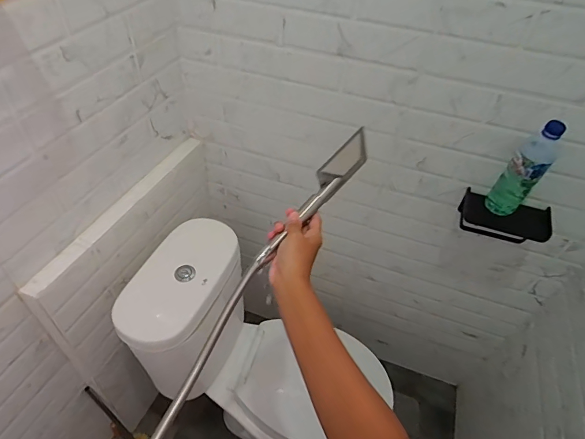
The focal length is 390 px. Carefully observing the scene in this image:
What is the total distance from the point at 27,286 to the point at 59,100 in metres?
0.36

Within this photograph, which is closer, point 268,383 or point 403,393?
point 268,383

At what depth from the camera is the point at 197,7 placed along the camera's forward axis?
84.5 centimetres

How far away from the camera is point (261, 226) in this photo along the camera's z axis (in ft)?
4.08

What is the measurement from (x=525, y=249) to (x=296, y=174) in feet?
1.94

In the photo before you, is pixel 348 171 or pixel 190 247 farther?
pixel 190 247

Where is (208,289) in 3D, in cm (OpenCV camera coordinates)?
(-19.0, 15.7, 86.1)

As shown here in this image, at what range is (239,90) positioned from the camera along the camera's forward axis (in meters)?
0.97

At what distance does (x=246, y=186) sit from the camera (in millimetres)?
1162

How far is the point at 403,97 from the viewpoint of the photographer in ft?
2.82

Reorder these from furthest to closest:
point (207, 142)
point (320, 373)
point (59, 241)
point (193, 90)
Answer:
point (207, 142)
point (193, 90)
point (59, 241)
point (320, 373)

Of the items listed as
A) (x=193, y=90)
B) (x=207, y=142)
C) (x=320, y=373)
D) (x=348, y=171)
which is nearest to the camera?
(x=320, y=373)

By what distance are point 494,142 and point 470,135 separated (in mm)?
48

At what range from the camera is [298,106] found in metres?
0.94

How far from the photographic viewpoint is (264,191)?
1147 millimetres

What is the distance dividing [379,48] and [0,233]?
0.78 metres

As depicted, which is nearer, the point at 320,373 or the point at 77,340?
the point at 320,373

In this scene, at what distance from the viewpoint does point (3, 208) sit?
62.7 centimetres

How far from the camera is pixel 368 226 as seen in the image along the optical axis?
43.51 inches

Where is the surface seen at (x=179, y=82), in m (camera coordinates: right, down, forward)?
(-0.288, -0.344, 0.986)

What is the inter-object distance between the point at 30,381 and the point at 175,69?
0.80 metres

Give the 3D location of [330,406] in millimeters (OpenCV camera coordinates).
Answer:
(41, 206, 430)

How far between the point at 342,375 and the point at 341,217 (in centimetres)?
70.5
